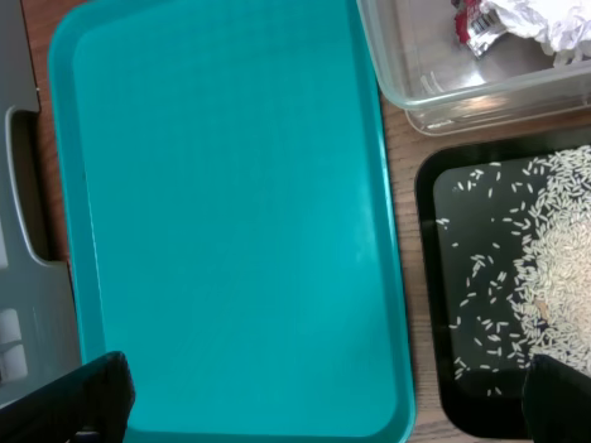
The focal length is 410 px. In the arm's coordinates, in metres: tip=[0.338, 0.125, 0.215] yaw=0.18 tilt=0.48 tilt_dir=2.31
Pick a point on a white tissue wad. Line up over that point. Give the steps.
White tissue wad: at (580, 29)
Where the gripper would land: (403, 266)
Gap right in the picture ~ 0.099 m
Gap up in the picture ~ 0.141 m
Picture right, in the arm's axes = (cos(yaw), sin(yaw)) = (cos(0.18), sin(0.18)) = (0.984, 0.179)
Picture up, in the arm's axes = (-sin(yaw), cos(yaw)) = (-0.179, 0.984)
Move = gap right * picture right + gap up * picture up = 0.099 * (0.984, 0.179) + 0.141 * (-0.179, 0.984) = (0.072, 0.156) m
New position = tip + move = (0.338, 0.125) + (0.072, 0.156) = (0.410, 0.281) m
Distance to move = sqrt(0.072**2 + 0.156**2) = 0.172 m
Lined up before the move (within 0.02 m)? 0.172 >= 0.02, so no
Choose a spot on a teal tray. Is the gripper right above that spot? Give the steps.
Teal tray: at (232, 237)
Where the gripper would land: (403, 266)
Gap right in the picture ~ -0.144 m
Gap up in the picture ~ 0.017 m
Picture right, in the arm's axes = (cos(yaw), sin(yaw)) = (cos(0.18), sin(0.18)) = (0.984, 0.179)
Picture up, in the arm's axes = (-sin(yaw), cos(yaw)) = (-0.179, 0.984)
Move = gap right * picture right + gap up * picture up = -0.144 * (0.984, 0.179) + 0.017 * (-0.179, 0.984) = (-0.145, -0.009) m
New position = tip + move = (0.338, 0.125) + (-0.145, -0.009) = (0.193, 0.116) m
Distance to move = sqrt((-0.145)**2 + (-0.009)**2) = 0.145 m
Lined up (within 0.02 m)? 0.145 >= 0.02, so no
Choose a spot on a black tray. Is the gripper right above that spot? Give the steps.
Black tray: at (488, 415)
Where the gripper would land: (403, 266)
Gap right in the picture ~ 0.061 m
Gap up in the picture ~ -0.106 m
Picture right, in the arm's axes = (cos(yaw), sin(yaw)) = (cos(0.18), sin(0.18)) = (0.984, 0.179)
Picture up, in the arm's axes = (-sin(yaw), cos(yaw)) = (-0.179, 0.984)
Move = gap right * picture right + gap up * picture up = 0.061 * (0.984, 0.179) + (-0.106) * (-0.179, 0.984) = (0.079, -0.093) m
New position = tip + move = (0.338, 0.125) + (0.079, -0.093) = (0.417, 0.032) m
Distance to move = sqrt(0.079**2 + (-0.093)**2) = 0.122 m
Lined up (within 0.02 m)? 0.122 >= 0.02, so no
